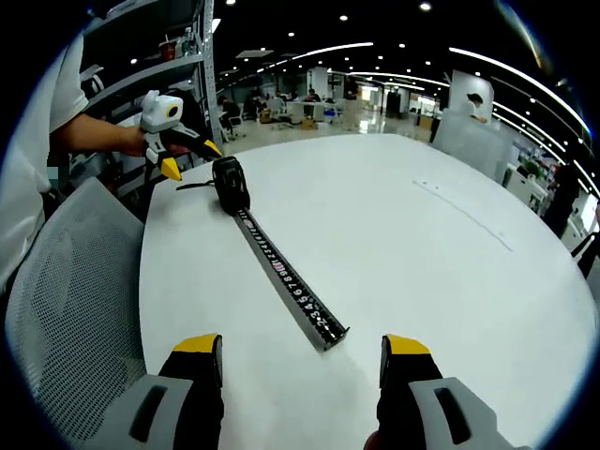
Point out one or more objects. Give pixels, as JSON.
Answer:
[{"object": "grey mesh chair", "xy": [76, 300]}]

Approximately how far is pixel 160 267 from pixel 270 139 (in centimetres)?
377.7

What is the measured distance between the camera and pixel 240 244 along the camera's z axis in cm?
26.8

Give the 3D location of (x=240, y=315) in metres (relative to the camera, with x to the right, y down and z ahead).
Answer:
(-0.063, 0.077, 0.179)

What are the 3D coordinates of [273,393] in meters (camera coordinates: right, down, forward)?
(-0.024, 0.124, 0.121)

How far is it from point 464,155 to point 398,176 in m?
0.707

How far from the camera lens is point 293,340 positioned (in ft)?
0.516

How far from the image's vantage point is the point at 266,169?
1.582 ft

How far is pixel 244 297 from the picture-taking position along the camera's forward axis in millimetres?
197

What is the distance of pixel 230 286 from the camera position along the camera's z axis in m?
0.210

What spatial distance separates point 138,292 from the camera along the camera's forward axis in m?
0.226

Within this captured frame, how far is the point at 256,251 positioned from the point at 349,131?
4.402 metres

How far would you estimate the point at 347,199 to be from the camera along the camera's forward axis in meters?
0.347

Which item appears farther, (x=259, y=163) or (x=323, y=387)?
(x=259, y=163)

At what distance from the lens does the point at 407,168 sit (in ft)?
1.536

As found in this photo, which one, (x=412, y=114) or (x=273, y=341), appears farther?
(x=412, y=114)

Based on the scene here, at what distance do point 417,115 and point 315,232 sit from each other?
6134 mm

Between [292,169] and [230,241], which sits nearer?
[230,241]
